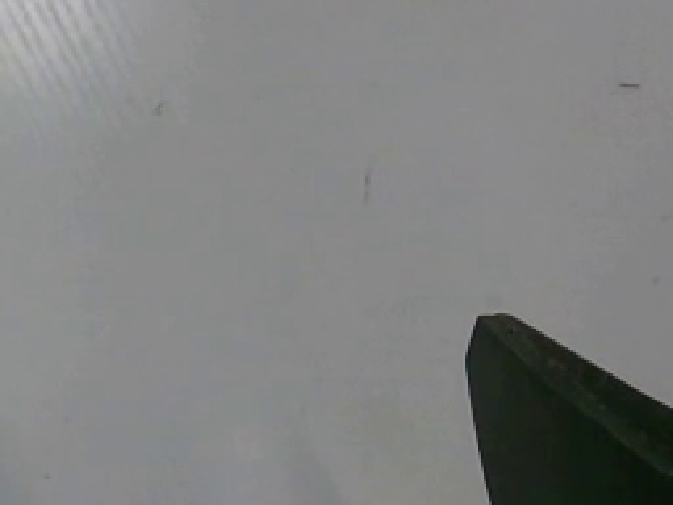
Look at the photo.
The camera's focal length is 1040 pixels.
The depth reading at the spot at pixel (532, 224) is 0.353 metres.
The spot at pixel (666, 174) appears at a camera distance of 0.364 metres.
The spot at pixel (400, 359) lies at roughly 0.343 metres from the camera.
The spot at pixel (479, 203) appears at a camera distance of 0.348 metres.
